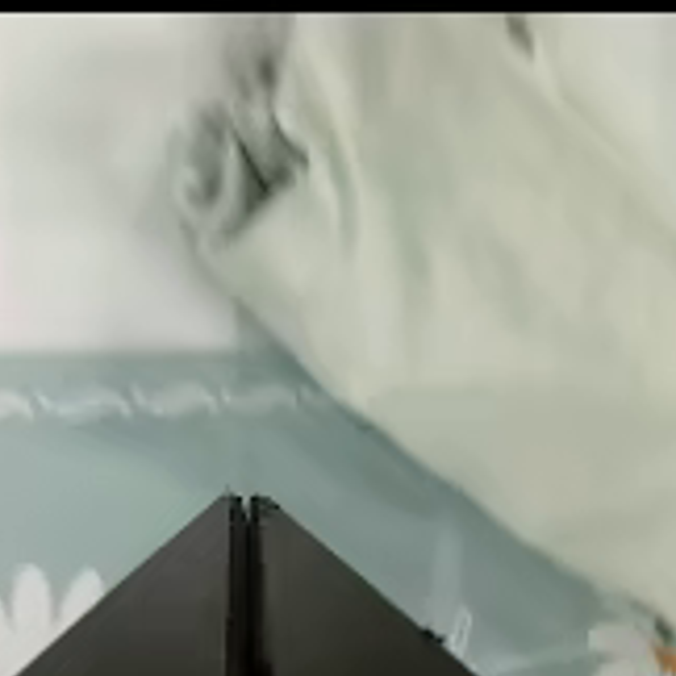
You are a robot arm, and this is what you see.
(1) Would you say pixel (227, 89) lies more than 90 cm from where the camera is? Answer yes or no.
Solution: no
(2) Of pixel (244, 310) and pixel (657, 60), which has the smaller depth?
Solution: pixel (244, 310)
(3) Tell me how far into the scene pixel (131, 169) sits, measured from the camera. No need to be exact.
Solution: 36 cm
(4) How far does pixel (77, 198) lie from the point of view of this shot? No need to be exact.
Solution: 35 cm
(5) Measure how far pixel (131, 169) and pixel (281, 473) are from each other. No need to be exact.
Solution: 13 cm
